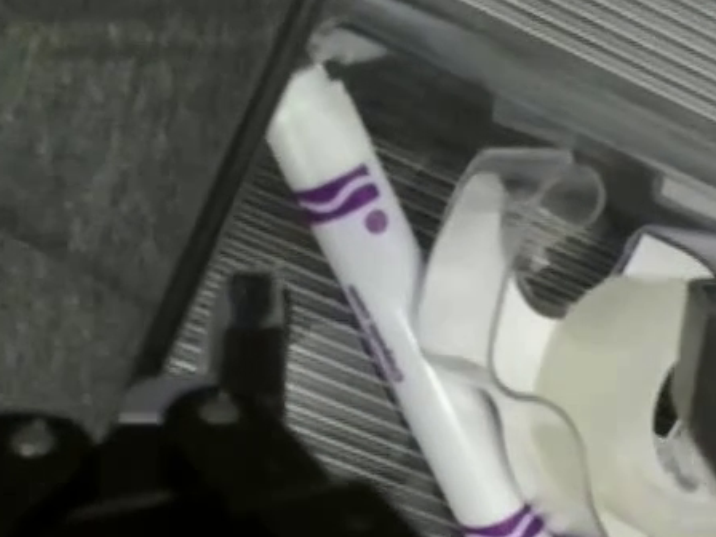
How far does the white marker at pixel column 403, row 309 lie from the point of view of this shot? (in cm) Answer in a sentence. In this image, the depth of the white marker at pixel column 403, row 309 is roughly 20.6 cm.
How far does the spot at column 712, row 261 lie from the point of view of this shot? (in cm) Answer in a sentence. In this image, the depth of the spot at column 712, row 261 is roughly 21.6 cm.
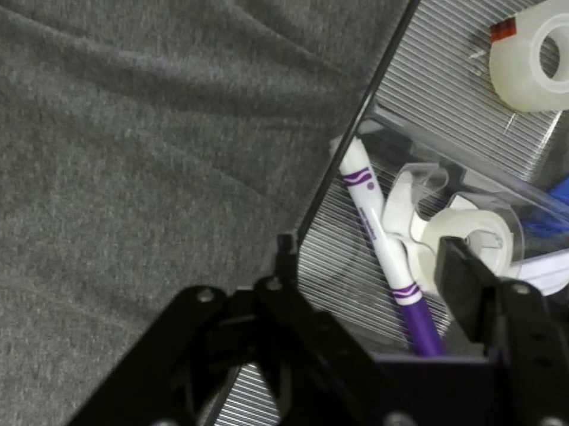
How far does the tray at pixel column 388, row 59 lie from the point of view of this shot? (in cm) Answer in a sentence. In this image, the depth of the tray at pixel column 388, row 59 is roughly 22.8 cm.
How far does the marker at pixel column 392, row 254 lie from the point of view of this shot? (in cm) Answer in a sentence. In this image, the depth of the marker at pixel column 392, row 254 is roughly 23.4 cm.
